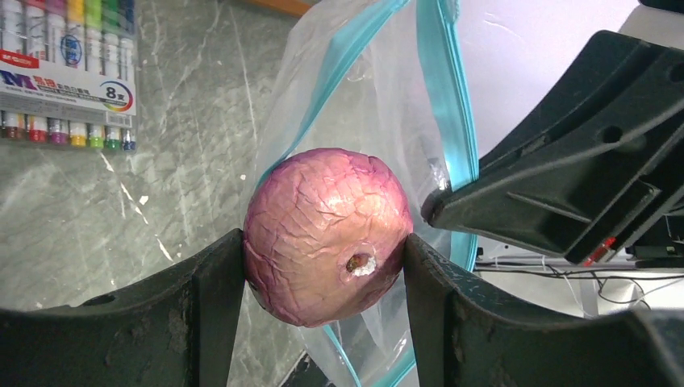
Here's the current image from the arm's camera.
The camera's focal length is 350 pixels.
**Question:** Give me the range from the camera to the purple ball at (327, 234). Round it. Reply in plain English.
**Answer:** Relative to the camera, the purple ball at (327, 234) sits at a depth of 12 cm.

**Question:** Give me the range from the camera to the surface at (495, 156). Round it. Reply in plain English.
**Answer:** Relative to the camera, the surface at (495, 156) sits at a depth of 16 cm.

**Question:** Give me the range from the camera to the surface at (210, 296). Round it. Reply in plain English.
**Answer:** Relative to the camera, the surface at (210, 296) sits at a depth of 10 cm.

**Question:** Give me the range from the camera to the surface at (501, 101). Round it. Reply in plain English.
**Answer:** Relative to the camera, the surface at (501, 101) sits at a depth of 72 cm.

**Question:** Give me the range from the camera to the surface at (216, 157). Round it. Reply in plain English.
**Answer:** Relative to the camera, the surface at (216, 157) sits at a depth of 37 cm.

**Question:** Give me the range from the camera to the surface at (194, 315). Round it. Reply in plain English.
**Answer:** Relative to the camera, the surface at (194, 315) sits at a depth of 9 cm.

